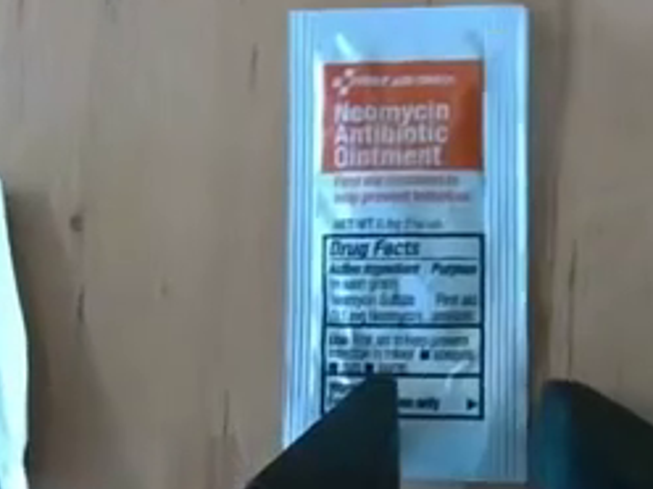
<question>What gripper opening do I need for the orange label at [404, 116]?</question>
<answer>roughly 14 millimeters</answer>
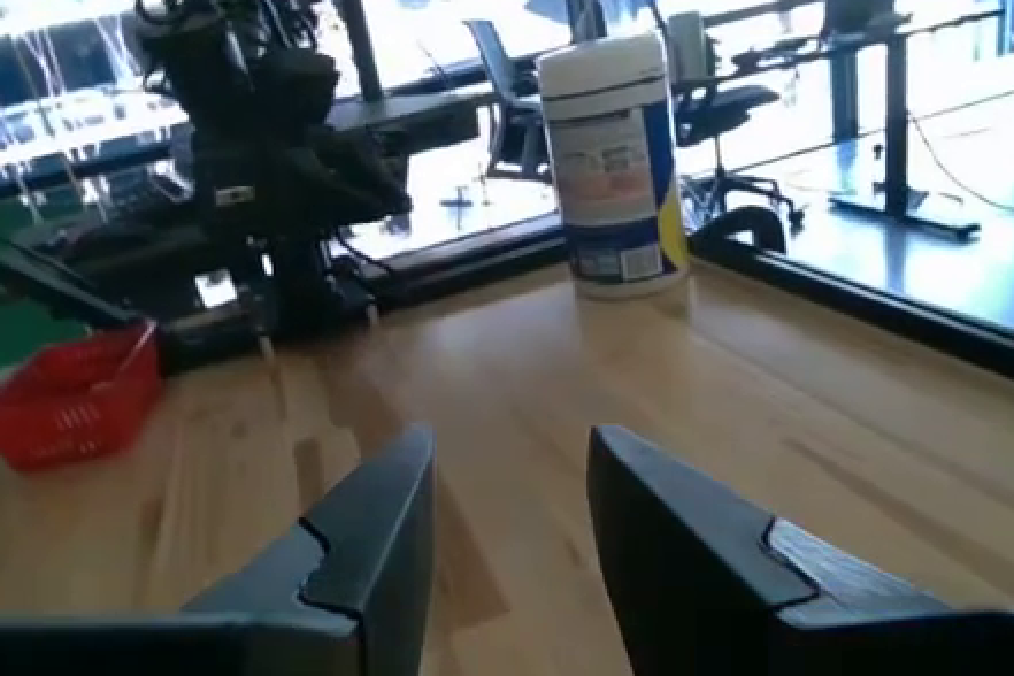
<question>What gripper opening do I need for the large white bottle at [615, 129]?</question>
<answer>roughly 101 millimeters</answer>
